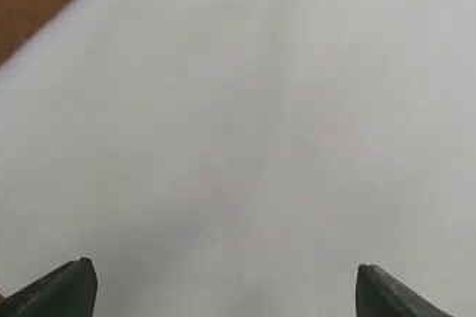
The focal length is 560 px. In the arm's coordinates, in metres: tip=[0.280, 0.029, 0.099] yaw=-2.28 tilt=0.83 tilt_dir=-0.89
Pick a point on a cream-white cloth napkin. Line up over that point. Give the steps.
Cream-white cloth napkin: pixel (409, 55)
Going straight down, the gripper lands at: (192, 236)
Offset right in the picture ~ 0.098 m
Offset up in the picture ~ 0.080 m
Picture right, in the arm's axes = (cos(yaw), sin(yaw)) = (cos(-2.28), sin(-2.28)) = (-0.651, -0.759)
Picture up, in the arm's axes = (-sin(yaw), cos(yaw)) = (0.759, -0.651)
Move = offset right * picture right + offset up * picture up = 0.098 * (-0.651, -0.759) + 0.080 * (0.759, -0.651) = (-0.003, -0.126) m
Target = tip + move = (0.280, 0.029) + (-0.003, -0.126) = (0.277, -0.097) m
Distance to move = sqrt((-0.003)**2 + (-0.126)**2) = 0.126 m
Lined up before moving (within 0.02 m)? 0.126 >= 0.02, so no
